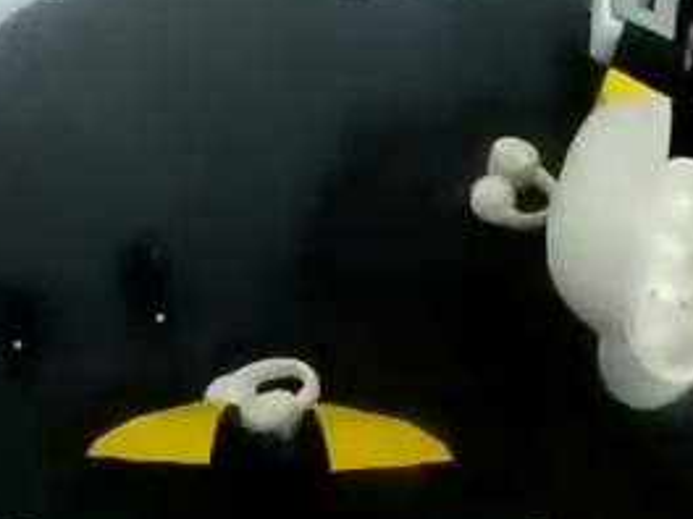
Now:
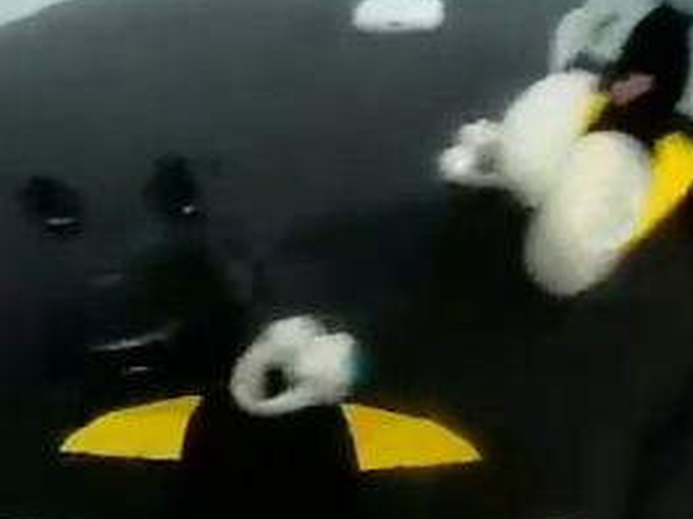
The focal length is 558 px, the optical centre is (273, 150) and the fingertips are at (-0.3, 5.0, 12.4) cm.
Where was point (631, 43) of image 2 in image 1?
out of view
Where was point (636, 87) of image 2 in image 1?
[692, 47]
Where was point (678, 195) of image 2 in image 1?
out of view
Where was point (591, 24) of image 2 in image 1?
out of view
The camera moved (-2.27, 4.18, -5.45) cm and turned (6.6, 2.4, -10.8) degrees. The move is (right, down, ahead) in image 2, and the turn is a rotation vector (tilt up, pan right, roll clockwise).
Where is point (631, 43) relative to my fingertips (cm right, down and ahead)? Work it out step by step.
Match in image 1: out of view, so can't triangulate
Estimated depth ~ 20.3 cm
Right of the camera ~ 15.6 cm
Down from the camera ~ -4.7 cm
Offset = (right, down, depth) - fingertips = (15.6, -4.7, 20.3) - (-0.3, 5.0, 12.4) = (15.9, -9.7, 7.9) cm
Between the fingers? no
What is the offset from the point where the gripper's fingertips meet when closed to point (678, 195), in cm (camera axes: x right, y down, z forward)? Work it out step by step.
Match in image 1: out of view, so can't triangulate
Estimated depth ~ 15.8 cm
Right of the camera ~ 14.3 cm
Down from the camera ~ 1.6 cm
Offset = (right, down, depth) - fingertips = (14.3, 1.6, 15.8) - (-0.3, 5.0, 12.4) = (14.6, -3.4, 3.4) cm
Between the fingers? no
